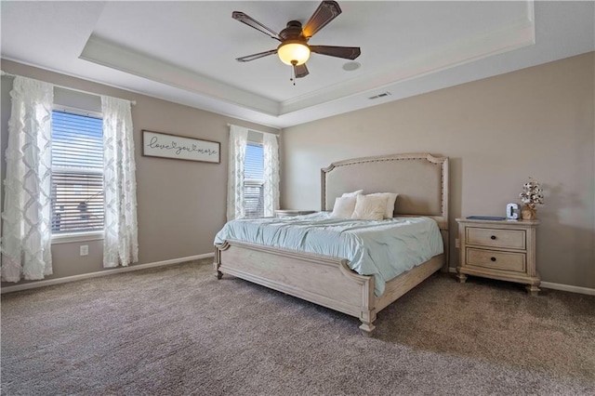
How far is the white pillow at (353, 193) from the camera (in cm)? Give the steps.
Edges: (341, 196), (363, 191)
Real size ≈ 36.0 cm
Size in pixels = sqrt((363 - 341)^2 + (196 - 191)^2) = 23 px
Focal length ≈ 270 px
Depth = focal length * real size / size in pixels = 270 * 36.0 / 23 = 422.6 cm
